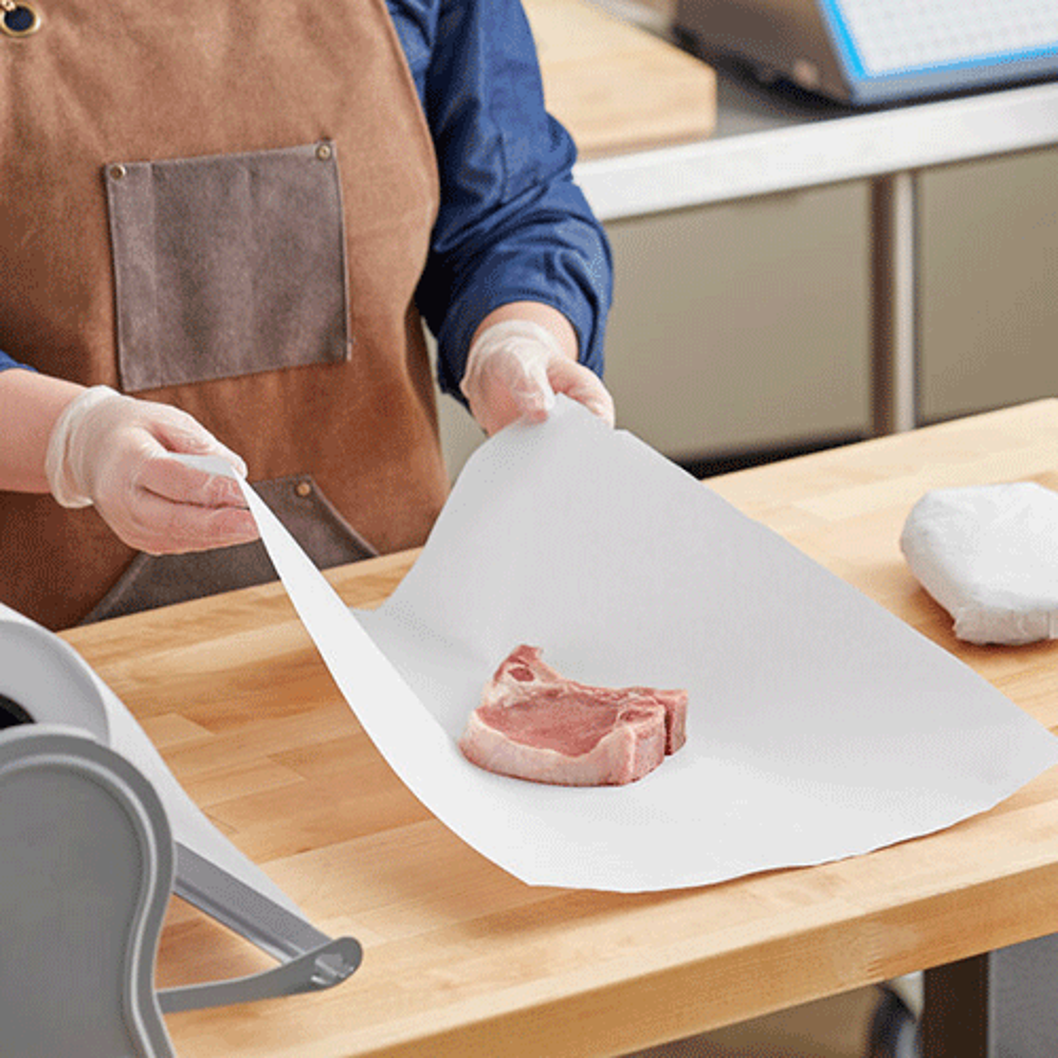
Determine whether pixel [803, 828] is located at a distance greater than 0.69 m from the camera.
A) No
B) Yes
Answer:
B
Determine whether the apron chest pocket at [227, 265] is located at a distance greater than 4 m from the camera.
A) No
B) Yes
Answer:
A
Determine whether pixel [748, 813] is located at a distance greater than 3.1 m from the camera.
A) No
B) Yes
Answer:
A
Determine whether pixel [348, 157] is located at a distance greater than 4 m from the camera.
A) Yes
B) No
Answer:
B
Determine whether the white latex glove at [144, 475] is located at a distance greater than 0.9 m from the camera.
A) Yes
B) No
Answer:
A
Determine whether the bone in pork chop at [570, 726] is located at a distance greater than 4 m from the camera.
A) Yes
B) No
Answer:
B
